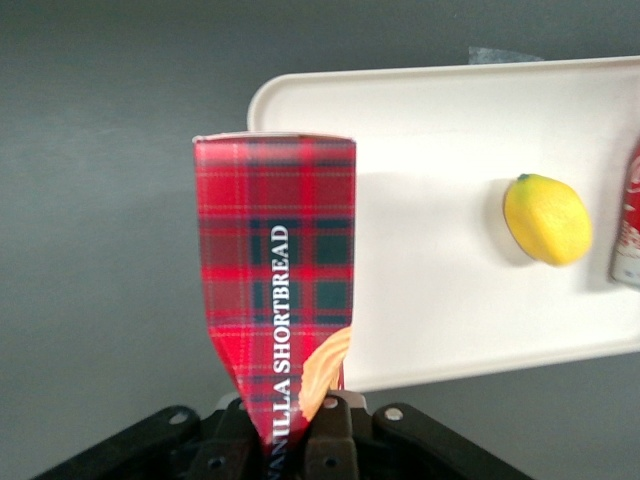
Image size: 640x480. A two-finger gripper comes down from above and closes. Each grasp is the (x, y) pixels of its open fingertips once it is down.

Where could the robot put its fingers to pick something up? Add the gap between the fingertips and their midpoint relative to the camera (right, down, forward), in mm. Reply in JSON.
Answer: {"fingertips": [[532, 270], [542, 167]], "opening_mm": 89, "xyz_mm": [183, -21, 330]}

